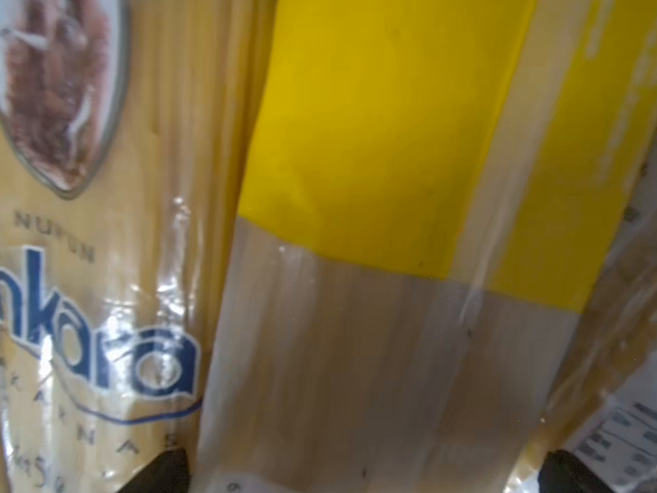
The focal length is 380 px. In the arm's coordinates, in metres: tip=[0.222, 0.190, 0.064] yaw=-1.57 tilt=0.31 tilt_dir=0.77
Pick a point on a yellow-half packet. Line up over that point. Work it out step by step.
Yellow-half packet: at (410, 139)
Spot straight below the gripper: (357, 472)
Offset right in the image ≈ 0.012 m
Offset up in the image ≈ 0.074 m
Image right, in the arm's axes = (cos(yaw), sin(yaw)) = (cos(-1.57), sin(-1.57)) = (0.001, -1.000)
Image up, in the arm's axes = (-sin(yaw), cos(yaw)) = (1.000, 0.001)
Move = offset right · image right + offset up · image up = 0.012 · (0.001, -1.000) + 0.074 · (1.000, 0.001) = (0.074, -0.012) m
New position = tip + move = (0.222, 0.190) + (0.074, -0.012) = (0.296, 0.178) m
Length of the move = √(0.074² + (-0.012)²) = 0.075 m
Lined up before the move (within 0.02 m)? 0.075 ≥ 0.02, so no
